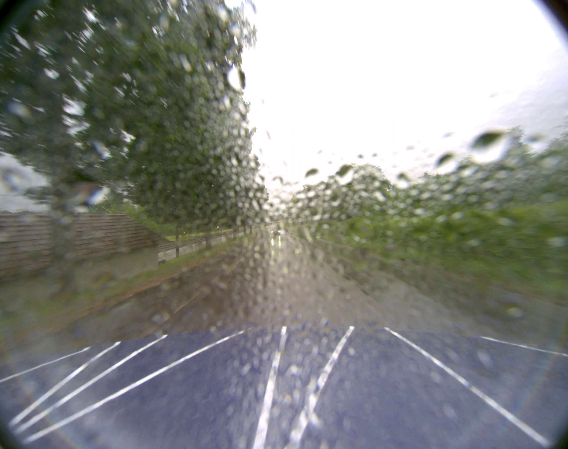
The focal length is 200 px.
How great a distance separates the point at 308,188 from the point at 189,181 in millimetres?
60019

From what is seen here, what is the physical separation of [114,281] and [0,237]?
13.0 feet

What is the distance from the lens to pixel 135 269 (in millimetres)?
11158

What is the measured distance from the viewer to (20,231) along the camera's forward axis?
24.8 feet

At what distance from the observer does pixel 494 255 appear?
5542mm

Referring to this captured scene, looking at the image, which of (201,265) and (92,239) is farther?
(92,239)

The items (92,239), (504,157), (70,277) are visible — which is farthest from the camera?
(504,157)

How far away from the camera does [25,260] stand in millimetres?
6568

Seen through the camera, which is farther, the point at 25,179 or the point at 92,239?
the point at 92,239

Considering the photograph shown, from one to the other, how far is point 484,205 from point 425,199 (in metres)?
6.68

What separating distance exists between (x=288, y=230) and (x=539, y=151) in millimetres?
52130

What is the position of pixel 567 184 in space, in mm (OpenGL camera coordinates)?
(14783, 2183, -10439)

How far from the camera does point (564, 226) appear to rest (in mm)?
4749

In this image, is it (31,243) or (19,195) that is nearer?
(19,195)

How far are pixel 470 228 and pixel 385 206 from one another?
75.9ft

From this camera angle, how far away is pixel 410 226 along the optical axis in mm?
10180

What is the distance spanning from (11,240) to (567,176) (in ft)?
83.3

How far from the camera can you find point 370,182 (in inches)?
1401

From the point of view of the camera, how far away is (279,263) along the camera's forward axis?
29.5ft

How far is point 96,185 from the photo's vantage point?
4.67 m

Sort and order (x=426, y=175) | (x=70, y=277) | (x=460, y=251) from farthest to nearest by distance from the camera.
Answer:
(x=426, y=175), (x=460, y=251), (x=70, y=277)

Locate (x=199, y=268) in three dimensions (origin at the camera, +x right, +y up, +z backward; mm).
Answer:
(-3280, -1584, -7685)

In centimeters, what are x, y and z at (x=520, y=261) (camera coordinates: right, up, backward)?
(589, -86, -499)
